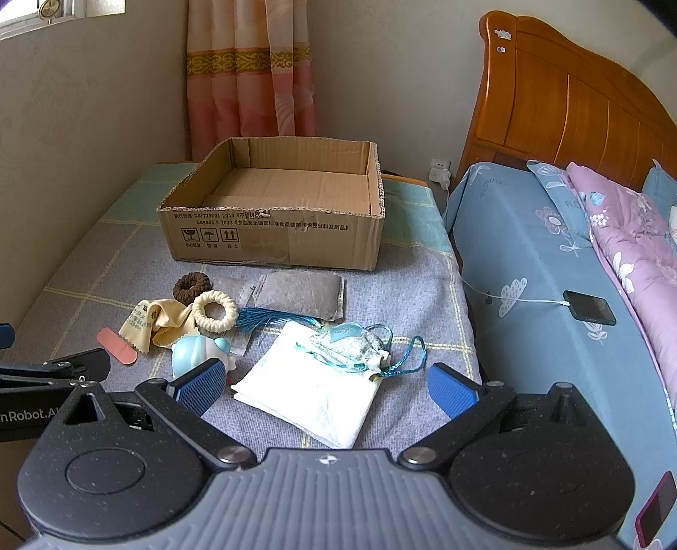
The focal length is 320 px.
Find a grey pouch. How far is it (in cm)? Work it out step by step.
Location: (304, 292)
Endpoints: (258, 283), (343, 299)
Apparent span = √((343 − 258)² + (299 − 283)²) = 86 px
Physical span ≈ 9.2 cm
Depth = focal length × physical span / apparent span = 320 × 9.2 / 86 = 34.2 cm
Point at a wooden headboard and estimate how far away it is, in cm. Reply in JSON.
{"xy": [553, 102], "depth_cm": 78.3}
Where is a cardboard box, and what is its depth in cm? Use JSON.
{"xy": [248, 182], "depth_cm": 48.2}
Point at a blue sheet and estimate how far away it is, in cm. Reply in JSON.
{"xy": [506, 224], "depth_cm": 75.6}
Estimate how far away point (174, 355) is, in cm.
23.5
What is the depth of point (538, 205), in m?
0.801
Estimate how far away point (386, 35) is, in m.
0.839
